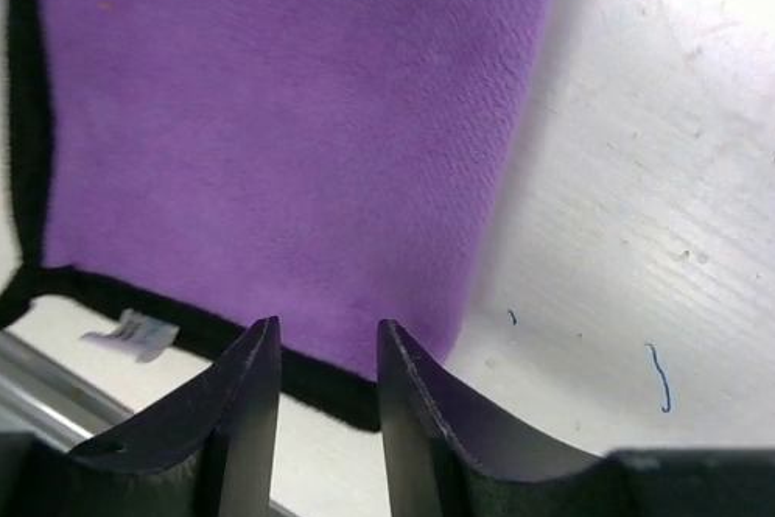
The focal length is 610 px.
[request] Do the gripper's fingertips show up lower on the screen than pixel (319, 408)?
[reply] no
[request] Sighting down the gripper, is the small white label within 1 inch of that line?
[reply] no
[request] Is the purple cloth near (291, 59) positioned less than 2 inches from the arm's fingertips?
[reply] no
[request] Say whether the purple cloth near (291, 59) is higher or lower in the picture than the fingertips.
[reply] higher
